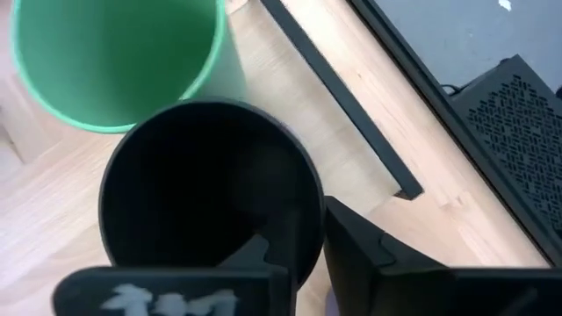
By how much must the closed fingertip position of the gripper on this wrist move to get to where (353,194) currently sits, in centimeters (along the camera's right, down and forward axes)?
(4.5, 0.9, 11.1)

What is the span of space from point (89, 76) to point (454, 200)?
1.283 feet

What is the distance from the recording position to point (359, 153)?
22.2 centimetres

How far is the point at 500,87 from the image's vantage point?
2.135 feet

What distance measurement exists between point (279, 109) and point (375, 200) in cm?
10.4

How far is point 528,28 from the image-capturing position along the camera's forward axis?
102.5 centimetres

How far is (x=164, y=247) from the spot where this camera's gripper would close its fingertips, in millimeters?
60

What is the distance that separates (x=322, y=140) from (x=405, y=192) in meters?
0.071

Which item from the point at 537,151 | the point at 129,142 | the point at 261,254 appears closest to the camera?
the point at 261,254

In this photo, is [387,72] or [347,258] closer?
[347,258]

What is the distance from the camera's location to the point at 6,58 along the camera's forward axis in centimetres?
40.6

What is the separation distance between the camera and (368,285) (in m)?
0.062

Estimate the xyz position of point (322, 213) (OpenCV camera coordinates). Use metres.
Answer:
(0.013, 0.018, 0.091)

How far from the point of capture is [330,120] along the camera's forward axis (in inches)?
8.84

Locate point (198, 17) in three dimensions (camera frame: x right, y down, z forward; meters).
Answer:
(-0.047, -0.080, 0.161)

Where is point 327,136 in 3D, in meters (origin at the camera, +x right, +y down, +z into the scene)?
(0.036, -0.018, 0.224)

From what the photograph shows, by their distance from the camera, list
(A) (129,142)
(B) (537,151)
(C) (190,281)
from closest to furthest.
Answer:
(C) (190,281) → (A) (129,142) → (B) (537,151)

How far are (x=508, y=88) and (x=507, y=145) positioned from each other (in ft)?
0.439

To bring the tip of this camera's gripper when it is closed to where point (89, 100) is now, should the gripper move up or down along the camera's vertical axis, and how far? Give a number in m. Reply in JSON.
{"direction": "up", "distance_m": 0.046}

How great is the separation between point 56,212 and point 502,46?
1.341 metres

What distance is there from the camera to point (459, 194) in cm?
35.5

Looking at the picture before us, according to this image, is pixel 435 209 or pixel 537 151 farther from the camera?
pixel 537 151

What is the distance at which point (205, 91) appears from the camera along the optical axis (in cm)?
11.1

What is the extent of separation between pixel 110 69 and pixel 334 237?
145 millimetres

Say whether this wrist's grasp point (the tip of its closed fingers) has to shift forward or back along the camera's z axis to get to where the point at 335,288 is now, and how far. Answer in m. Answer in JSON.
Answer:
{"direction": "back", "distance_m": 0.022}

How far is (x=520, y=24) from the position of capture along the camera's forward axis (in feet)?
3.367

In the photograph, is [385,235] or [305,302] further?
[305,302]
